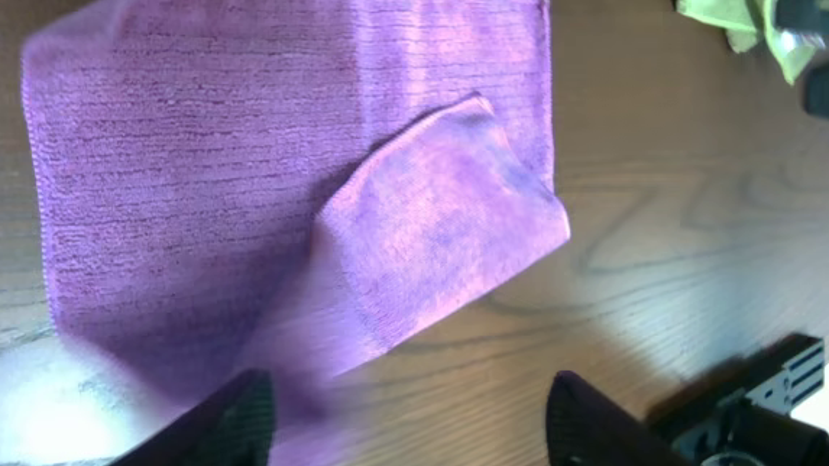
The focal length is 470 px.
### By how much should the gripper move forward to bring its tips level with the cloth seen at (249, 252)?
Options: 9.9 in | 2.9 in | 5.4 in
5.4 in

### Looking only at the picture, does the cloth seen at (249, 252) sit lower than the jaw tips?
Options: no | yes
no

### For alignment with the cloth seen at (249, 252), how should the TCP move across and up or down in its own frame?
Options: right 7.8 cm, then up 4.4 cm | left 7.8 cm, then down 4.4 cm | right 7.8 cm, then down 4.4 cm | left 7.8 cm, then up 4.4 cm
left 7.8 cm, then down 4.4 cm

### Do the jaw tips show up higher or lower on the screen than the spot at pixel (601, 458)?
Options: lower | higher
higher

